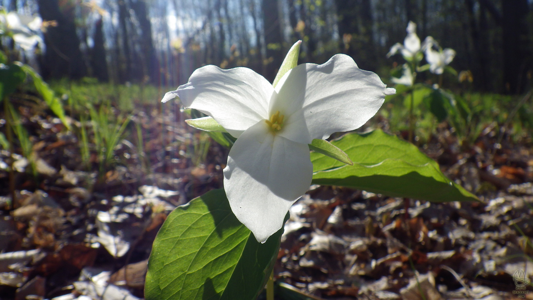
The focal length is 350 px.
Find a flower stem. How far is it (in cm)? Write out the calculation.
Location: (11, 151)
Edge pixels: (7, 97), (13, 208)
Size in pixels = sqrt((13 - 7)^2 + (208 - 97)^2) = 111 px
Physical size: about 9.4 cm
Distance = focal length * physical size / size in pixels = 350 * 9.4 / 111 = 29.6 cm
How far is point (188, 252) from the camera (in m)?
0.154
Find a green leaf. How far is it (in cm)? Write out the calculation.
Location: (387, 169)
Edge pixels: (310, 153), (477, 198)
Size in pixels = sqrt((477 - 310)^2 + (198 - 153)^2) = 173 px
Physical size: about 8.0 cm
Distance = focal length * physical size / size in pixels = 350 * 8.0 / 173 = 16.2 cm
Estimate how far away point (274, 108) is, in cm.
15.4
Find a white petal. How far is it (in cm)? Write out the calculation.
Location: (265, 178)
Edge pixels: (257, 239), (265, 123)
Size in pixels = sqrt((265 - 257)^2 + (239 - 123)^2) = 116 px
Physical size: about 4.6 cm
Distance = focal length * physical size / size in pixels = 350 * 4.6 / 116 = 13.9 cm
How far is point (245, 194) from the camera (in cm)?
13.6
